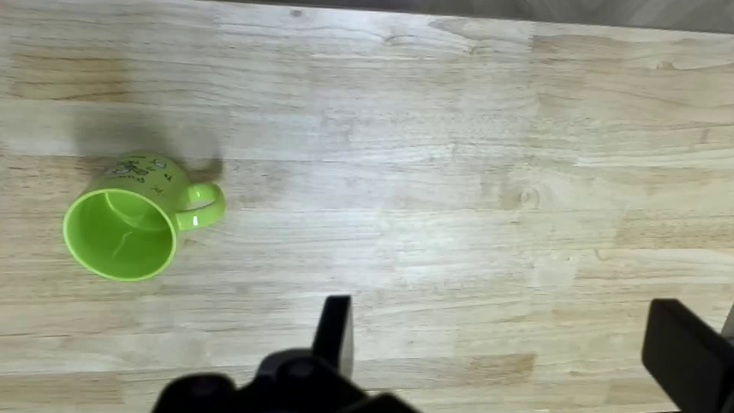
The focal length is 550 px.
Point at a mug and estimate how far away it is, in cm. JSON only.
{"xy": [103, 214], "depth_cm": 50.2}
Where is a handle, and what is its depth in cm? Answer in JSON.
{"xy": [196, 218], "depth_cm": 47.0}
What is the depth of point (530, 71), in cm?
52.8
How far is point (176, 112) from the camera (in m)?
0.499
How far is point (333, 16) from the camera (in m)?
0.479
